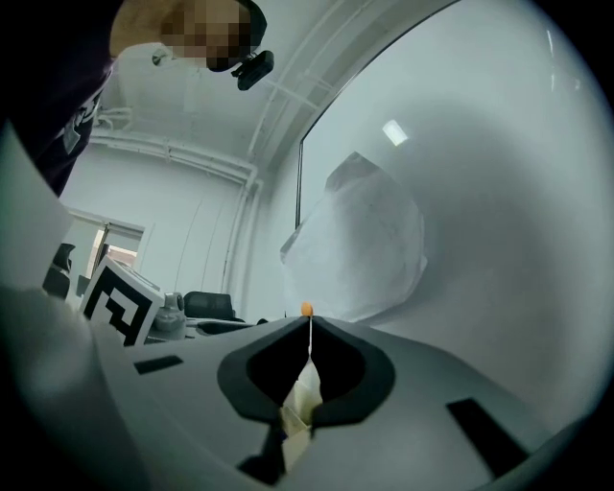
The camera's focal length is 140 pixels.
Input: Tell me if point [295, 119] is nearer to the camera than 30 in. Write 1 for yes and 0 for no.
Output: 0
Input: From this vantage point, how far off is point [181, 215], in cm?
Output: 154.0
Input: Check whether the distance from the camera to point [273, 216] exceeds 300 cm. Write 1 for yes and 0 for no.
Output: 0
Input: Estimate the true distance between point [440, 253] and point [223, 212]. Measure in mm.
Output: 2264
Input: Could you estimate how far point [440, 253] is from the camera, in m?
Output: 0.094
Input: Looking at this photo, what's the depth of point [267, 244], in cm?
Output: 177.5
